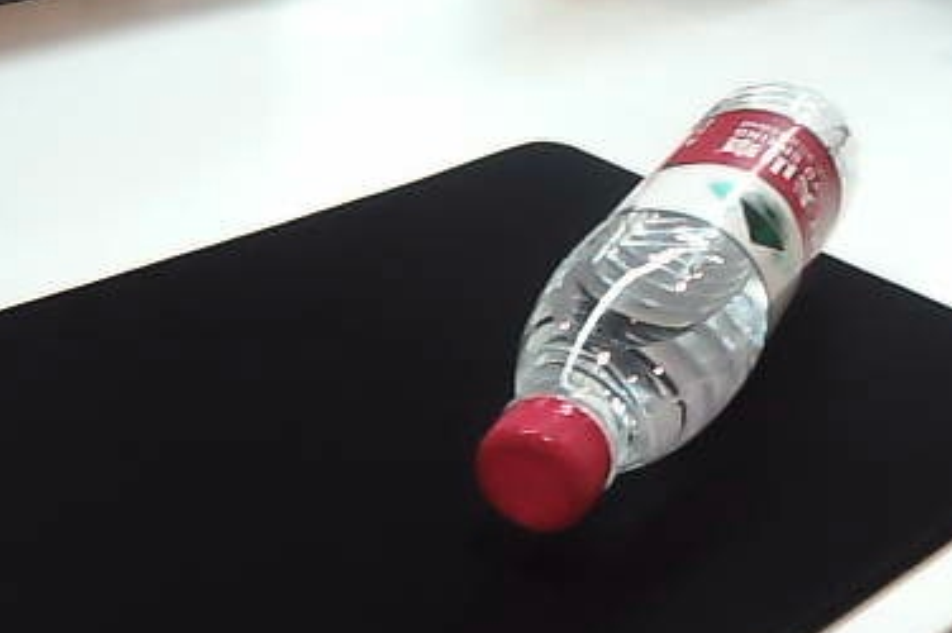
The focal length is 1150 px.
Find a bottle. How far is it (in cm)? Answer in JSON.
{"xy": [651, 322], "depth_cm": 30.6}
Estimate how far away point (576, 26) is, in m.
0.693
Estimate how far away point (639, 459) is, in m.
0.302
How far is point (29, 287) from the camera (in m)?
0.433
